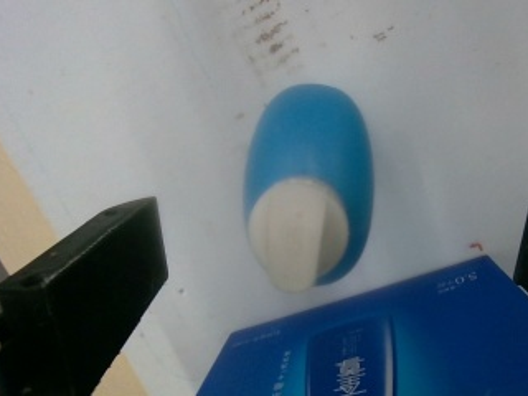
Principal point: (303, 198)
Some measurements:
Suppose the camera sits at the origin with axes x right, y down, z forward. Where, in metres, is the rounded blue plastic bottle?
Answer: 0.002, -0.009, 0.126
